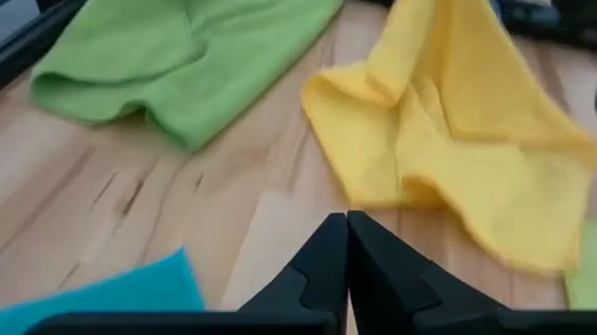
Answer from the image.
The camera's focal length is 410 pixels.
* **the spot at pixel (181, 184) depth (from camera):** 11.3 inches.
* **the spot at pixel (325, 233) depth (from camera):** 3.6 inches.
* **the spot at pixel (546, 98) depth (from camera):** 14.4 inches.
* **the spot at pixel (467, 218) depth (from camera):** 11.0 inches.
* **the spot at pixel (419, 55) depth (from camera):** 14.6 inches.
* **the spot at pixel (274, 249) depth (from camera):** 10.3 inches.
